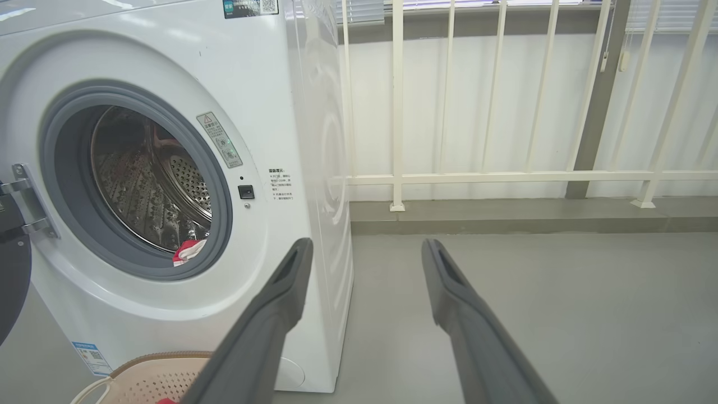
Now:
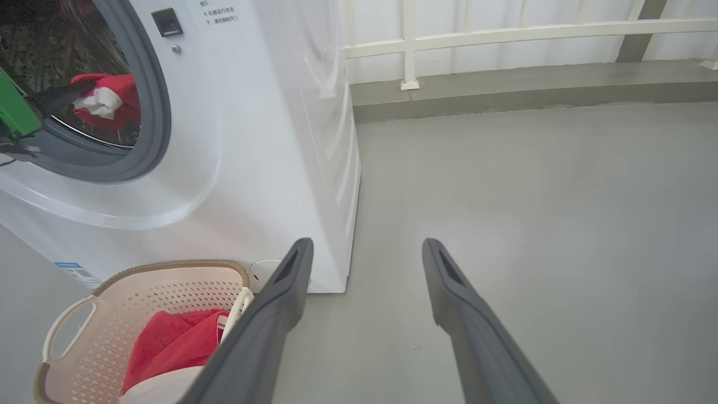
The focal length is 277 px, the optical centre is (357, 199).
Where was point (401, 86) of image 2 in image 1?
[390, 208]
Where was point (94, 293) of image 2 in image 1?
[111, 375]
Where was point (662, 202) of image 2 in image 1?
[604, 323]
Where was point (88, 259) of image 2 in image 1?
[109, 343]
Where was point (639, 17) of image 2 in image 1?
[574, 168]
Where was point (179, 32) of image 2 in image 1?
[252, 198]
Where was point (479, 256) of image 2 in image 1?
[451, 366]
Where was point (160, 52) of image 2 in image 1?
[235, 204]
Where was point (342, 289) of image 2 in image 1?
[331, 389]
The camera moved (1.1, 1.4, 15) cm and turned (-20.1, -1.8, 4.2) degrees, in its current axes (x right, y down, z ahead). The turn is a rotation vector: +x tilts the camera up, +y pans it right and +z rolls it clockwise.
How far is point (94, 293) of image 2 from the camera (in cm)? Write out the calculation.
Same point in image 1: (111, 375)
Lens distortion: too large to triangulate
Estimated depth ≈ 42.2 cm
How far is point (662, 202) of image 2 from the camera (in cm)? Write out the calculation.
Same point in image 1: (604, 323)
Lens distortion: too large to triangulate
Estimated depth ≈ 53.3 cm
